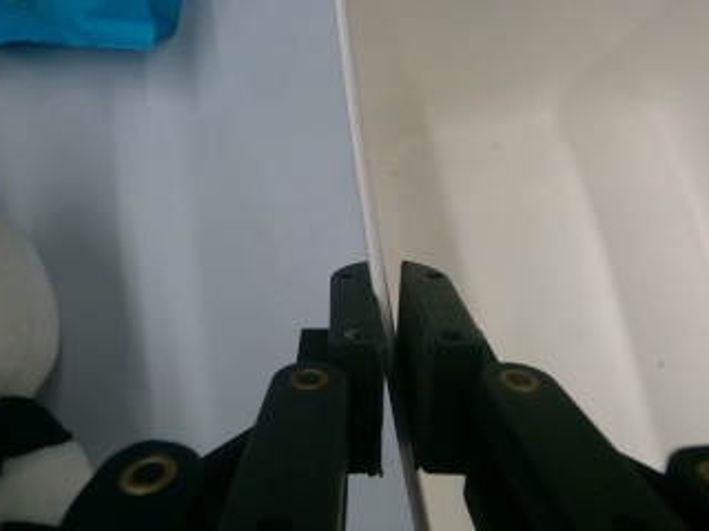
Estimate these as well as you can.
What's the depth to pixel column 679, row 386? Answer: 0.222 m
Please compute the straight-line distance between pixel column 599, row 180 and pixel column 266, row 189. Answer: 0.166 m
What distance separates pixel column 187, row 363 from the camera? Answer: 0.227 m
